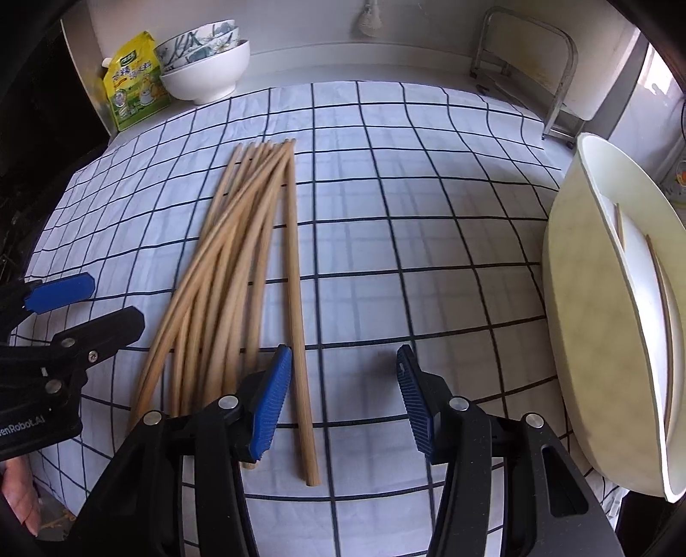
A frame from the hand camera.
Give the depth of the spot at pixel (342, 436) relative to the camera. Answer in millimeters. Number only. 111
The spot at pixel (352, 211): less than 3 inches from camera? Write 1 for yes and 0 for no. 0
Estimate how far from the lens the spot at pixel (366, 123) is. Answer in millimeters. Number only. 213
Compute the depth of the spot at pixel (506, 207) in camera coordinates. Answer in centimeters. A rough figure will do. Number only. 17
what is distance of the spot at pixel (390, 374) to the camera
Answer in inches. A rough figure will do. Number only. 5
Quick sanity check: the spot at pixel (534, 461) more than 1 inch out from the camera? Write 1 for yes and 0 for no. 1
